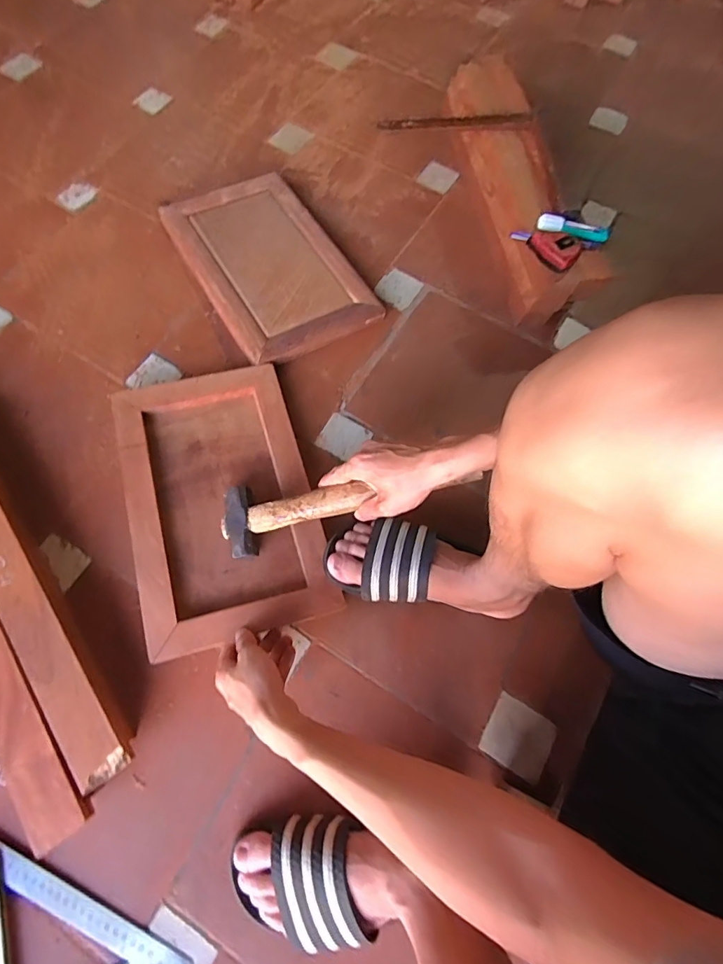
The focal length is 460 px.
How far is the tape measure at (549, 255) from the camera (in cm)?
68.7
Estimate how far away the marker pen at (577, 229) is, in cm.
71.7
